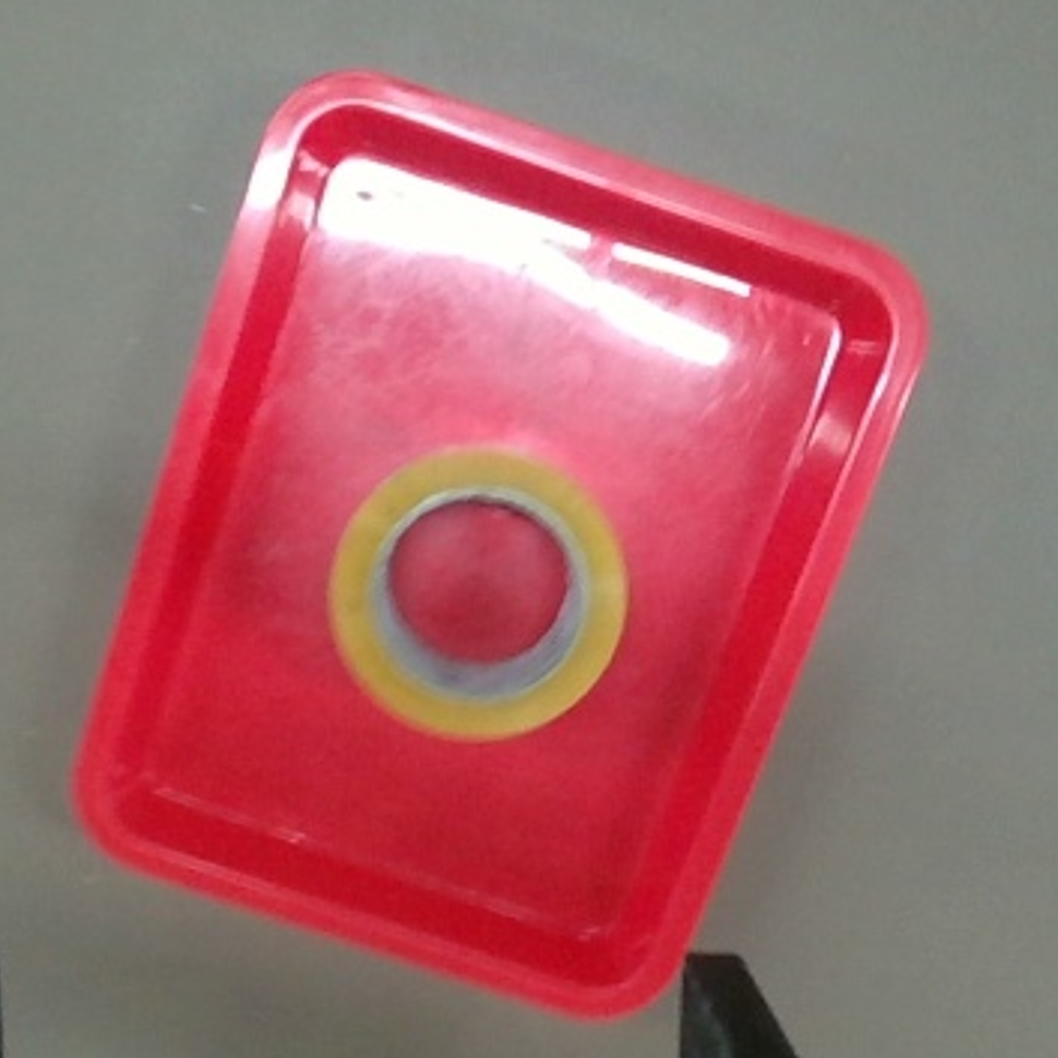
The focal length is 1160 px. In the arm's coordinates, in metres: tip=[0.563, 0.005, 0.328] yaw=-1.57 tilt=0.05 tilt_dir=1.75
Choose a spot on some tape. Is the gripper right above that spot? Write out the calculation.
Tape: at (361, 594)
Going straight down, the gripper lands at: (429, 600)
Error right in the picture: about -0.028 m
Error up in the picture: about 0.005 m
Picture right, in the arm's axes = (cos(yaw), sin(yaw)) = (cos(-1.57), sin(-1.57)) = (0.001, -1.000)
Picture up, in the arm's axes = (-sin(yaw), cos(yaw)) = (1.000, 0.001)
Move = error right * picture right + error up * picture up = -0.028 * (0.001, -1.000) + 0.005 * (1.000, 0.001) = (0.005, 0.028) m
Goal = tip + move = (0.563, 0.005) + (0.005, 0.028) = (0.568, 0.033) m
Distance to move = sqrt(0.005^2 + 0.028^2) = 0.028 m
Lined up (within 0.02 m)? 0.028 >= 0.02, so no
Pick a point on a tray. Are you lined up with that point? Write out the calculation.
Tray: at (331, 855)
Going straight down, the gripper lands at: (429, 600)
Error right in the picture: about -0.044 m
Error up in the picture: about -0.113 m
Picture right, in the arm's axes = (cos(yaw), sin(yaw)) = (cos(-1.57), sin(-1.57)) = (0.001, -1.000)
Picture up, in the arm's axes = (-sin(yaw), cos(yaw)) = (1.000, 0.001)
Move = error right * picture right + error up * picture up = -0.044 * (0.001, -1.000) + (-0.113) * (1.000, 0.001) = (-0.113, 0.044) m
Goal = tip + move = (0.563, 0.005) + (-0.113, 0.044) = (0.450, 0.049) m
Distance to move = sqrt((-0.113)^2 + 0.044^2) = 0.121 m
Lined up (within 0.02 m)? 0.121 >= 0.02, so no
